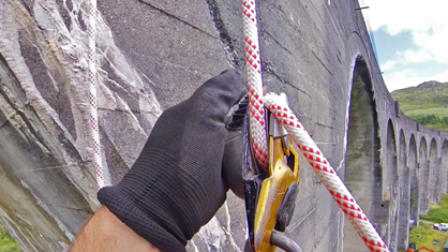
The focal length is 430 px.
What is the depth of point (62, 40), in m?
0.314
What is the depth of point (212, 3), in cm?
42.7
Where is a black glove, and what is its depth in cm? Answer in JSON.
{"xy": [178, 171], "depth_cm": 31.0}
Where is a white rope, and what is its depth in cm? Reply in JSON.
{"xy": [343, 199], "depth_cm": 33.0}
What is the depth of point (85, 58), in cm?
32.6
